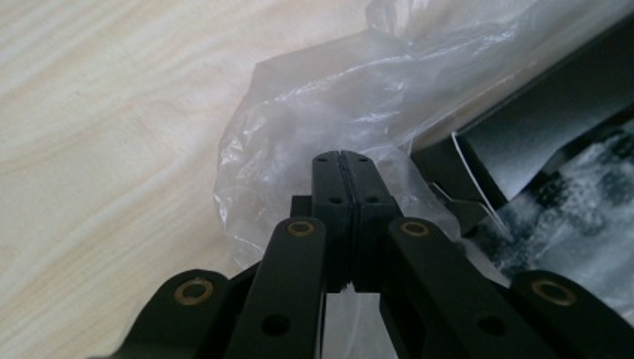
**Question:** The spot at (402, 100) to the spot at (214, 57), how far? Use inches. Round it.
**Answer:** 3

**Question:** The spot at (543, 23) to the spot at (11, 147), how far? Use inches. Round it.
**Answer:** 8

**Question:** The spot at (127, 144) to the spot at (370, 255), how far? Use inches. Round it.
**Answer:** 4

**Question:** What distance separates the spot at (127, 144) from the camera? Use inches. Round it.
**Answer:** 5

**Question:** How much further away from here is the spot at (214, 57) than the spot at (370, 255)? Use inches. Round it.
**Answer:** 2

